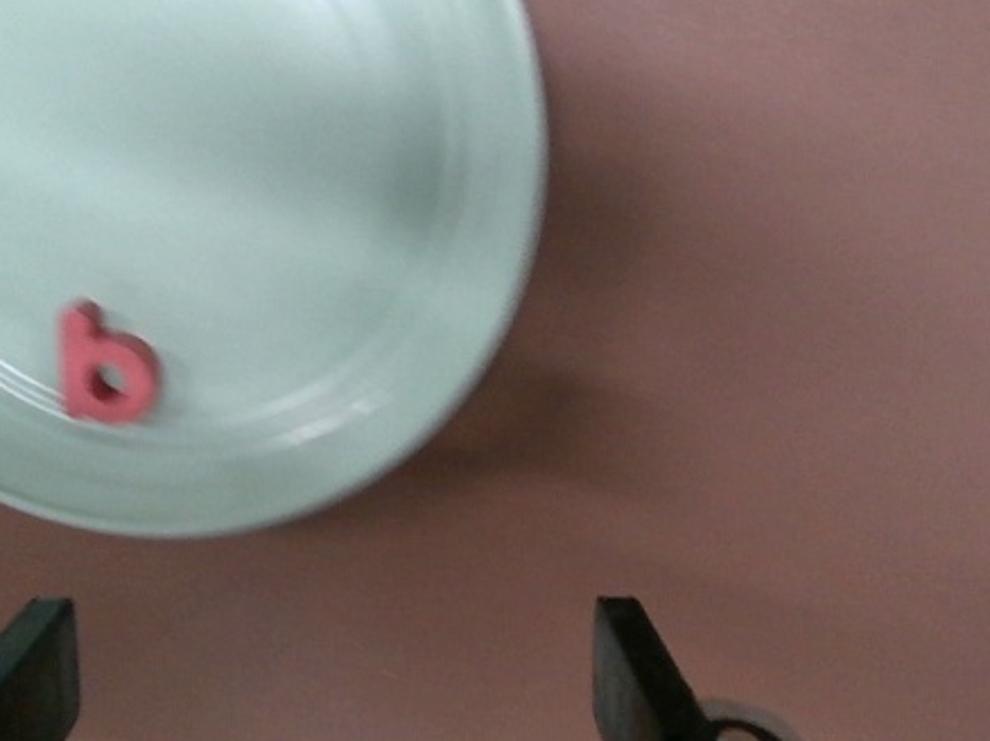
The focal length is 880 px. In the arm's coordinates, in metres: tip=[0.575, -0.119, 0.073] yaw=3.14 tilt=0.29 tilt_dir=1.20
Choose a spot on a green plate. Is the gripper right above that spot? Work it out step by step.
Green plate: at (139, 25)
Where the gripper would land: (375, 456)
Gap right in the image ≈ -0.056 m
Gap up in the image ≈ 0.102 m
Image right, in the arm's axes = (cos(yaw), sin(yaw)) = (cos(3.14), sin(3.14)) = (-1.000, 0.002)
Image up, in the arm's axes = (-sin(yaw), cos(yaw)) = (-0.002, -1.000)
Move = gap right × image right + gap up × image up = -0.056 × (-1.000, 0.002) + 0.102 × (-0.002, -1.000) = (0.056, -0.102) m
New position = tip + move = (0.575, -0.119) + (0.056, -0.102) = (0.631, -0.221) m
Length of the move = √(0.056² + (-0.102)²) = 0.116 m
Lined up (within 0.02 m)? 0.116 ≥ 0.02, so no
